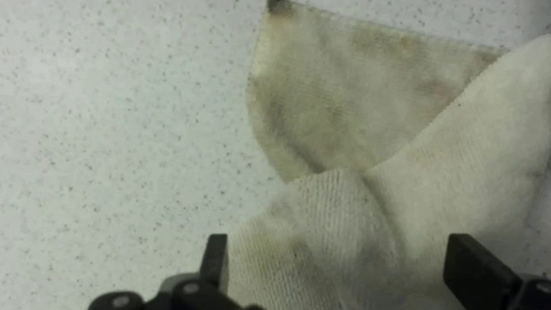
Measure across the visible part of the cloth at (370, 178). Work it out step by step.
True size: about 11.6 cm
Edge pixels: (273, 166), (531, 200)
Size in pixels = sqrt((531 - 273)^2 + (200 - 166)^2) = 260 px
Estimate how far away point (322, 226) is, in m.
0.18
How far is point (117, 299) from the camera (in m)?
0.11
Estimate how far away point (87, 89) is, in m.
0.22
